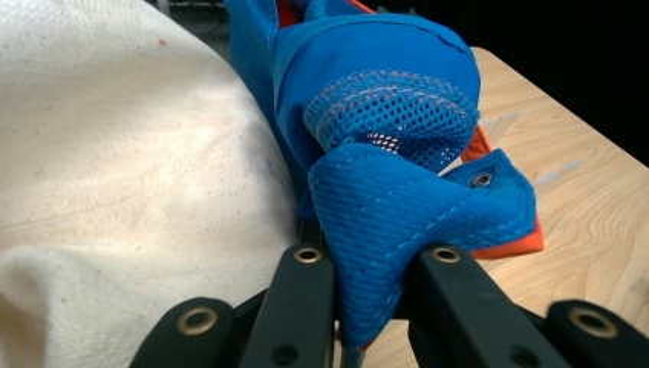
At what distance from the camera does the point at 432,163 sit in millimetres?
113

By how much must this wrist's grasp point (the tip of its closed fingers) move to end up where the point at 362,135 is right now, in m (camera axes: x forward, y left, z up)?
(0.001, -0.003, 0.024)

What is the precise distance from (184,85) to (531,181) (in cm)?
34.4

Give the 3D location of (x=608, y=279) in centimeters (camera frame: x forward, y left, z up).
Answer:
(27.7, -23.9, -8.0)

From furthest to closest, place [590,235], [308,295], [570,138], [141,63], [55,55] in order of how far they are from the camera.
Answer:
[570,138]
[590,235]
[141,63]
[55,55]
[308,295]

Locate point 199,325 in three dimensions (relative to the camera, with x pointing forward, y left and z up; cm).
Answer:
(5.7, 2.2, -2.4)

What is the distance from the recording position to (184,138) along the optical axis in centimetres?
13.1

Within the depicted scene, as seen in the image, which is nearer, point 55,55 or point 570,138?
point 55,55

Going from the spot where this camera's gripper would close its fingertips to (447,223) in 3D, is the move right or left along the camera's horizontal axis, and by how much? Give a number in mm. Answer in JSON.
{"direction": "right", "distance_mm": 20}

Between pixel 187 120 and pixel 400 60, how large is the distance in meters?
0.09

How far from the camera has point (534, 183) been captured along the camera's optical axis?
0.34 m

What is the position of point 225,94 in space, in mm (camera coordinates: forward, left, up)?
(145, 43, 39)

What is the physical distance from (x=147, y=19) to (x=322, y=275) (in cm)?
11.5

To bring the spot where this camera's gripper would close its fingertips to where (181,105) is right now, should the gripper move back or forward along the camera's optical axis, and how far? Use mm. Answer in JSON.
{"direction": "forward", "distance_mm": 21}

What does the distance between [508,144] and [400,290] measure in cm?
36.3

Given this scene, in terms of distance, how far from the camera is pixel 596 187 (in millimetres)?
356

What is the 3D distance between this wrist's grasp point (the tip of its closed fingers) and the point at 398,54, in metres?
0.06

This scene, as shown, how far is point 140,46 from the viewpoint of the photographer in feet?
0.38

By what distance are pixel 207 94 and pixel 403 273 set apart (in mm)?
110

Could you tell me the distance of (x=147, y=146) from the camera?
126 millimetres

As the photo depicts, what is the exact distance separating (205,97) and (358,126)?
0.227ft

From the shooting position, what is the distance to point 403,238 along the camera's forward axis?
0.07m

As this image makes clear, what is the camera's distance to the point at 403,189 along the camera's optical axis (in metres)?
0.08

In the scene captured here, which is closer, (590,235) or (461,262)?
(461,262)

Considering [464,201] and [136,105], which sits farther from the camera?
[136,105]

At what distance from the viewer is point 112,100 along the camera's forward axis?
0.382 feet

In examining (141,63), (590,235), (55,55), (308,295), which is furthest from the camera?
(590,235)
